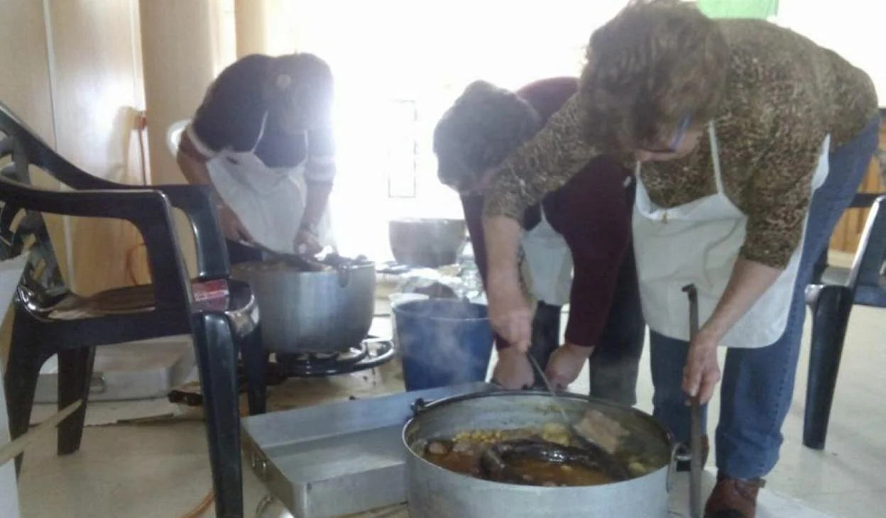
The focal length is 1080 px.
Q: The blue plastic bucket: how wide? Use meters. No need to be exact.
A: 0.3
Q: What's the z-distance of the large aluminum pot at x=522, y=497 from the camera? Use meters. No need to be exact.
A: 2.0
Q: What's the overall length of the patterned brown blouse? Use meters. No need to be exact.
A: 0.8
Q: In the real world, how wide is the patterned brown blouse? Use meters. No need to be exact.
A: 0.5
Q: The large aluminum pot at x=522, y=497: how long? Use meters. No need to be exact.
A: 0.5
Q: Distance of the patterned brown blouse at x=747, y=139 relative to the metal ladle at x=563, y=411? Use meters. No need to be exact.
A: 0.7
Q: How far from the large aluminum pot at x=522, y=497 is the blue plastic bucket at x=443, y=343? Use meters. No need to be exact.
A: 1.3
